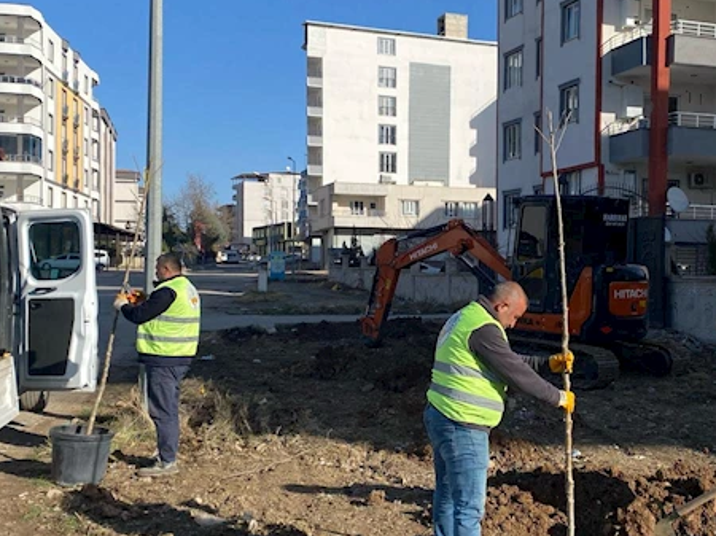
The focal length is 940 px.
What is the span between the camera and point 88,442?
23.5 ft

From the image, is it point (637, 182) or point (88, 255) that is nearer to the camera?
point (88, 255)

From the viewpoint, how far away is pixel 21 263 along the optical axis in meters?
8.86

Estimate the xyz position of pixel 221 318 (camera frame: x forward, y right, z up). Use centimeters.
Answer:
(2535, -359, -137)

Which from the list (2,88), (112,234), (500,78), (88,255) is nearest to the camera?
(88,255)

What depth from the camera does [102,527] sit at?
21.2ft

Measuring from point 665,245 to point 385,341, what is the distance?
24.3 ft

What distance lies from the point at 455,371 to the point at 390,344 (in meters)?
10.9

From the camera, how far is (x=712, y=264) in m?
21.8

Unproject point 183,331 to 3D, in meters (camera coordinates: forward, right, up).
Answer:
(7.73, -1.40, -0.52)

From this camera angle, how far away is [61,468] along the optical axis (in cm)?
724

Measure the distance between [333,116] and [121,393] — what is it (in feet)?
180

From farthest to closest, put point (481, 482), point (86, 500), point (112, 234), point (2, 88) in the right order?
point (2, 88)
point (112, 234)
point (86, 500)
point (481, 482)

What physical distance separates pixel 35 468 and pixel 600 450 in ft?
17.2

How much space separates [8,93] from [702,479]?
62780 mm

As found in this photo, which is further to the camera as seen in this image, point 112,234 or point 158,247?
point 112,234

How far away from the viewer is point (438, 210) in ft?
204

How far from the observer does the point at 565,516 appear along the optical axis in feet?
20.7

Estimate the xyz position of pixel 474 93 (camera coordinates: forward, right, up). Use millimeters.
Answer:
(70341, 8831, 13138)

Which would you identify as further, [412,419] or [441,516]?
[412,419]

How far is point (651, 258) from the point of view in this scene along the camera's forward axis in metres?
19.9

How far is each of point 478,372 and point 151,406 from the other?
3727 millimetres

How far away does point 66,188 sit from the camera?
2908 inches
